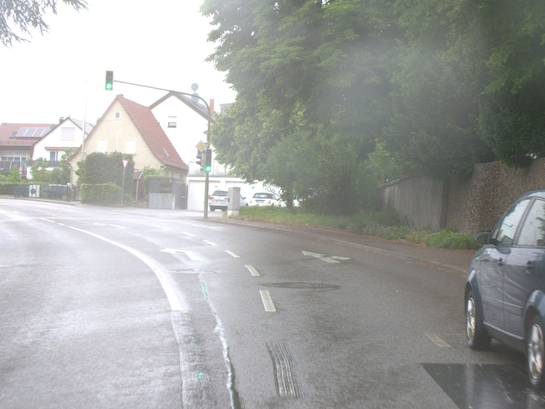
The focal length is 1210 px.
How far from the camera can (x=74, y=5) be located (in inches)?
1164

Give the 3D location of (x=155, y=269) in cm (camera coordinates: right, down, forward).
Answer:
(-209, 114, 2149)

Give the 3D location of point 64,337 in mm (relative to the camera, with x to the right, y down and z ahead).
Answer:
(-2103, 1333, 12200)

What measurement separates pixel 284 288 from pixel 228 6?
80.5 feet

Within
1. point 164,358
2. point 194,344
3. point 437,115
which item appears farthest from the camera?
point 437,115

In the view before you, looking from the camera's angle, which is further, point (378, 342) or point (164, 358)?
point (378, 342)

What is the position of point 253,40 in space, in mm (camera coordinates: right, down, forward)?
(-638, -5560, 41112)

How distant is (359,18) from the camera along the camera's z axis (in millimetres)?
35419

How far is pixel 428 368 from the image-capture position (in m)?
10.2

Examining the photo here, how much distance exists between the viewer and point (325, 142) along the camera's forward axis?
182ft

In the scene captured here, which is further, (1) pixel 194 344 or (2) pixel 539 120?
(2) pixel 539 120

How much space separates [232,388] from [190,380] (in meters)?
0.53

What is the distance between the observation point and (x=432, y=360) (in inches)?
429

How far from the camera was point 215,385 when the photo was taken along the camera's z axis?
30.8 ft

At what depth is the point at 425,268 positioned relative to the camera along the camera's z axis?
76.8 feet

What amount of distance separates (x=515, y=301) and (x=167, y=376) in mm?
2882

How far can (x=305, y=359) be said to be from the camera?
426 inches

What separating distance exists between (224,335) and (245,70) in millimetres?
27551

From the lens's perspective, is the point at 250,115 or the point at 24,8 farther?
the point at 250,115

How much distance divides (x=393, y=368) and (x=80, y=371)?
262cm

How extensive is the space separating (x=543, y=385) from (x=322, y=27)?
96.8 ft

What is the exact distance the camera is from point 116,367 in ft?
33.5

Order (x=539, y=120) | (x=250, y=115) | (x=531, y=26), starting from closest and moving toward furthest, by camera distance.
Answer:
1. (x=531, y=26)
2. (x=539, y=120)
3. (x=250, y=115)
